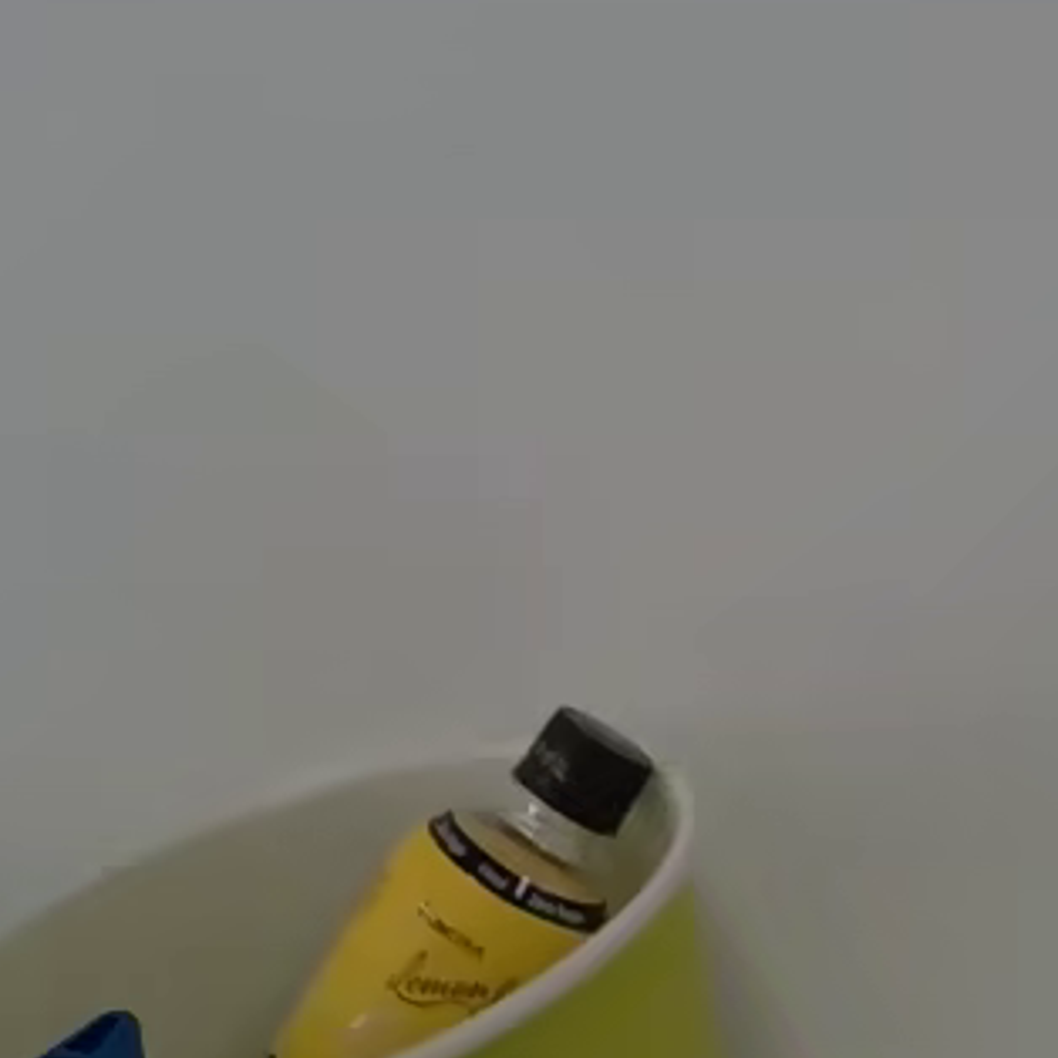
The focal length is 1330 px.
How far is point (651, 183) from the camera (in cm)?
36.4
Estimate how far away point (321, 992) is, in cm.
32.5
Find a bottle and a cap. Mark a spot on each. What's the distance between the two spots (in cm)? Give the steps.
Bottle: at (456, 914), depth ≈ 31.7 cm
Cap: at (574, 766), depth ≈ 33.2 cm
Offset in the image plane ≈ 4.4 cm
Depth offset = 33.2 - 31.7 = 1.5 cm
Straight-line distance = √(offset in the image plane² + depth offset²) = √(4.4² + 1.5²) = 4.6 cm
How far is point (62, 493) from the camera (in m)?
0.382
